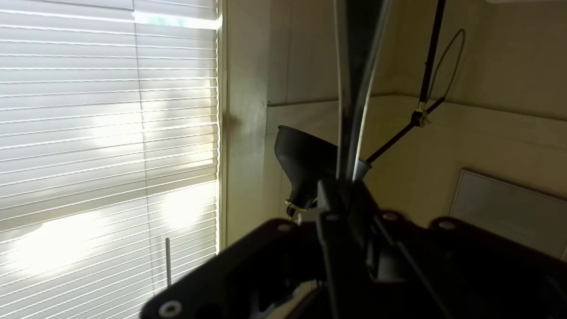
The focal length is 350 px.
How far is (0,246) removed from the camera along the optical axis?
0.598m

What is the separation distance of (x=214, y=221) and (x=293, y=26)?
0.536m

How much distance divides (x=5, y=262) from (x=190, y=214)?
35.5 cm

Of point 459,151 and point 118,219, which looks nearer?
point 118,219

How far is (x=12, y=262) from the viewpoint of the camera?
617 mm

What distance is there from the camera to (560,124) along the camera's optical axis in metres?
0.911

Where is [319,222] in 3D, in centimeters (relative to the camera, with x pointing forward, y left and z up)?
(12.1, -1.2, -2.2)

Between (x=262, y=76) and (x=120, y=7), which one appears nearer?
(x=120, y=7)

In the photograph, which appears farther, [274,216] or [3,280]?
[274,216]

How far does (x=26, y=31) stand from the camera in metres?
0.543

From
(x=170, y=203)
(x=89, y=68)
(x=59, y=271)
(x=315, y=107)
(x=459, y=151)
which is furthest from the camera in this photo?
(x=459, y=151)

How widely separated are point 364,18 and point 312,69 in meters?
0.854

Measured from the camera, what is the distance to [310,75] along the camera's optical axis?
3.114ft

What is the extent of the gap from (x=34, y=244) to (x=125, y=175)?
0.645 ft

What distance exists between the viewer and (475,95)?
1049 mm

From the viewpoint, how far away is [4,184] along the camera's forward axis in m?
0.578

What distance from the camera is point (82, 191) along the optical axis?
663 mm

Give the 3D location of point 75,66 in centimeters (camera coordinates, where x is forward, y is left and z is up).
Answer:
(60.0, 36.2, 16.2)

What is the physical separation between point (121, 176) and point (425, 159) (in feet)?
3.202

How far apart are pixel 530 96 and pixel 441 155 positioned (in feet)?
1.008

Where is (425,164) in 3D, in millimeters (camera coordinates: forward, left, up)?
(1222, -500, -19)

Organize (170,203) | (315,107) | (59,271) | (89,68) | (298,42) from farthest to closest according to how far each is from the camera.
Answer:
(315,107) > (298,42) > (170,203) > (59,271) > (89,68)

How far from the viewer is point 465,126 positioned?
1.088 metres
